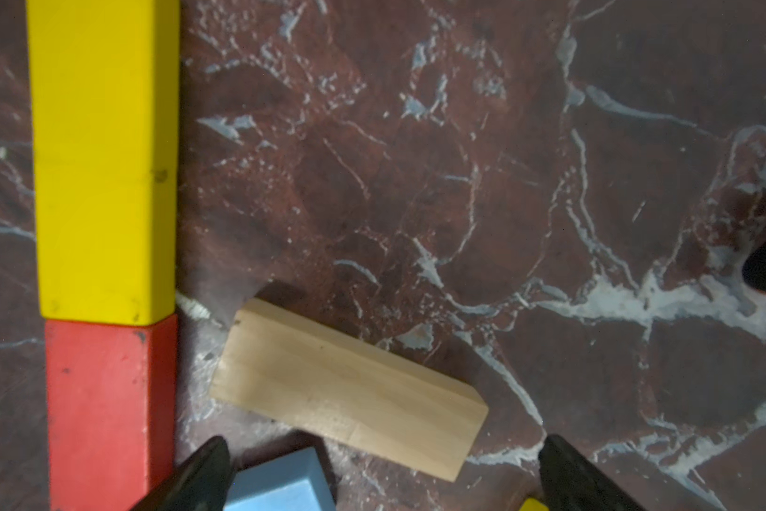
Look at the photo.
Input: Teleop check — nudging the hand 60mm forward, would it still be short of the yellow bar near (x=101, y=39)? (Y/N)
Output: N
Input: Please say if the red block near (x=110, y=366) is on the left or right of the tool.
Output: left
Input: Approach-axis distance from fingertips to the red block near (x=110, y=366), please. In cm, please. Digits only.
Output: 0.9
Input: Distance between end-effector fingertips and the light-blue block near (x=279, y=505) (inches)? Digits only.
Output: 1.8
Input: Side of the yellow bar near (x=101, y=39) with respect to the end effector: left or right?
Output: left
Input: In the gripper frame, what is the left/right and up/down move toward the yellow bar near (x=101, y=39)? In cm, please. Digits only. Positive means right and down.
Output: [-7.3, -10.1]
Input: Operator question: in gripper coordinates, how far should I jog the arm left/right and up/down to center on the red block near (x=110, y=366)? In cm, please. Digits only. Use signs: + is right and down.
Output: [-8.2, -2.2]
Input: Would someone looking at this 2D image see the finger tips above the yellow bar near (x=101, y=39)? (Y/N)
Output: N
